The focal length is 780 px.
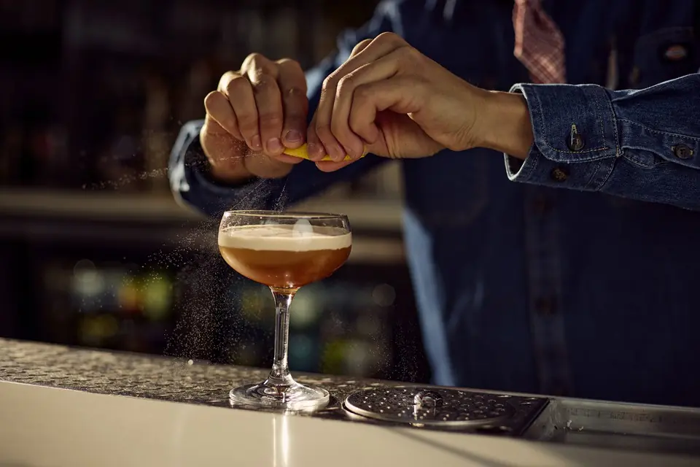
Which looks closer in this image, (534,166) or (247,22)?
(534,166)

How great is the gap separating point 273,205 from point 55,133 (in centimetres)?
276

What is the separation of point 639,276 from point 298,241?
0.74 m

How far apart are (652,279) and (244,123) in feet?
2.54

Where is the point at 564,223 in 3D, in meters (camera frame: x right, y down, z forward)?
(0.37, -0.02, 1.36)

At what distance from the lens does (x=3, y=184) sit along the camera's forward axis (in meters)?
3.41

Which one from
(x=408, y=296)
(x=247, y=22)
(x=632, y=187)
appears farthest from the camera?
(x=247, y=22)

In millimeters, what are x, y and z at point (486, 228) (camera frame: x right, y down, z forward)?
(256, -10, 1464)

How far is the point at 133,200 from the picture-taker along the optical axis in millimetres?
2896

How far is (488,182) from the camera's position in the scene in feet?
4.81

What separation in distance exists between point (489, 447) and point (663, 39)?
2.81 feet

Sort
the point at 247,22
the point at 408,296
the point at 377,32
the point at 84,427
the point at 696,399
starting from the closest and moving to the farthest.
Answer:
the point at 84,427, the point at 696,399, the point at 377,32, the point at 408,296, the point at 247,22

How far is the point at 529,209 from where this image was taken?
4.58ft

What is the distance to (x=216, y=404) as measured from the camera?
2.48 ft

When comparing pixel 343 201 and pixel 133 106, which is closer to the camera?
pixel 343 201

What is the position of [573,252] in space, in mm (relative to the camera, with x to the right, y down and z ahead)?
(388, 32, 1358)

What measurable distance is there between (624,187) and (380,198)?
5.68ft

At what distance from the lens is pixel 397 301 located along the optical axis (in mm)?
2498

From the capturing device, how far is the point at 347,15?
2992 millimetres

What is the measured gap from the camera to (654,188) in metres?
0.95

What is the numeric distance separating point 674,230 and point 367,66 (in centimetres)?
70

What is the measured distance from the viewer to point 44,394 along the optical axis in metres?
0.80
